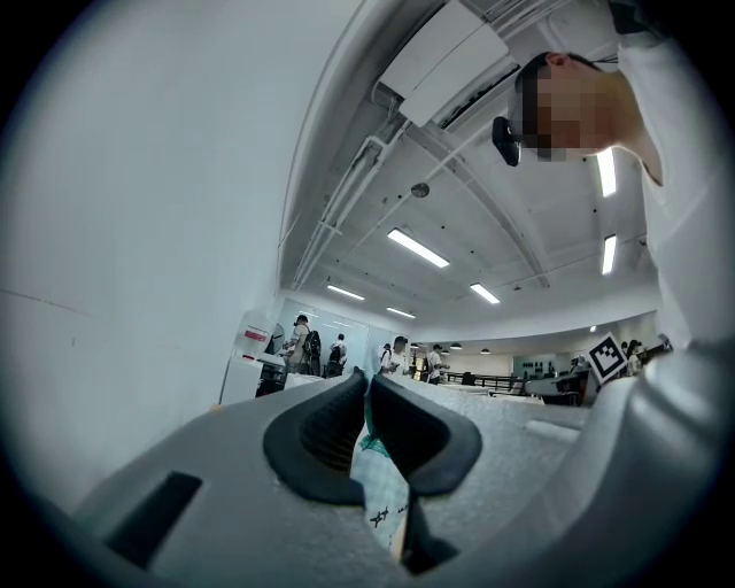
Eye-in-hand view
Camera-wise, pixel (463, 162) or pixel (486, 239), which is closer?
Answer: pixel (463, 162)
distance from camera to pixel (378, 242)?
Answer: 4.11 meters
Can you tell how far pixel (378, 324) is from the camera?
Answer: 6.24 meters
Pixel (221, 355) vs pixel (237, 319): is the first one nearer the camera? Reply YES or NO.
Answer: YES
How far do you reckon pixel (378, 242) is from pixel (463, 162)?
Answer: 2.63 meters
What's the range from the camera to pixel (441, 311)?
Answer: 5.98 meters
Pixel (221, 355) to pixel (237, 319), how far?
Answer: 0.34 meters
